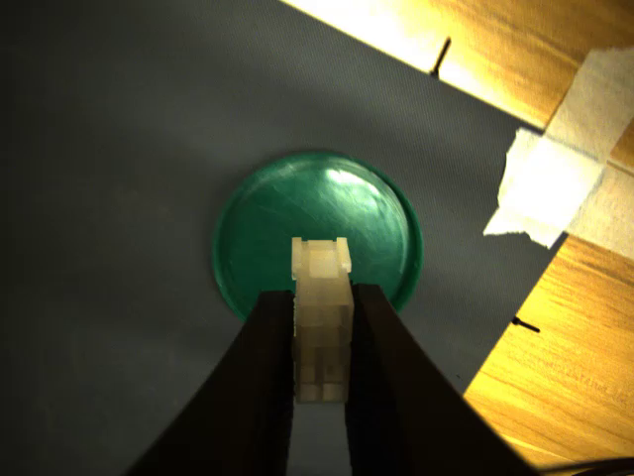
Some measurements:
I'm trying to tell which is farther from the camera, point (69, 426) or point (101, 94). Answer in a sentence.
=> It would be point (69, 426).
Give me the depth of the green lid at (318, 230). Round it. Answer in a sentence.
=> The depth is 8in.
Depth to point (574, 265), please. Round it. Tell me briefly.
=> Close to 9in.
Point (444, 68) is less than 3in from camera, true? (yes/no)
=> No.
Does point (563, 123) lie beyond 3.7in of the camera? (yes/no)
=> Yes.
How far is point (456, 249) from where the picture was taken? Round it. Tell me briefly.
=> Around 9in.
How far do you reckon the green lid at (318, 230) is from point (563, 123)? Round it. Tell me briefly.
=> 4in or so.
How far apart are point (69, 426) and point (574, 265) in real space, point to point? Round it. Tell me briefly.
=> Looks like 8in.
